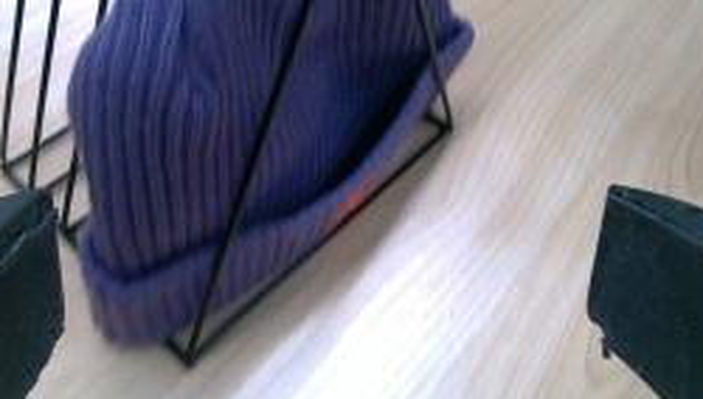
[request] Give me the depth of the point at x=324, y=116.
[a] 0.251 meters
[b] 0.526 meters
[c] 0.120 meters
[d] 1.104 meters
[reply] [a] 0.251 meters
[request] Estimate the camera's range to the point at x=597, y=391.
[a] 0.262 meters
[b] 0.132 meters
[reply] [a] 0.262 meters
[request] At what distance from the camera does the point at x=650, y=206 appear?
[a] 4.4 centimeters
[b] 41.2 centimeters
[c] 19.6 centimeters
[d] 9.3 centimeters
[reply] [d] 9.3 centimeters
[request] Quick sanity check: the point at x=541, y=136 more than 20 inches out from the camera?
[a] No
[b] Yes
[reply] [a] No
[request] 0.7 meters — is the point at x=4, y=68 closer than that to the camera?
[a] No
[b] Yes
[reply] [b] Yes
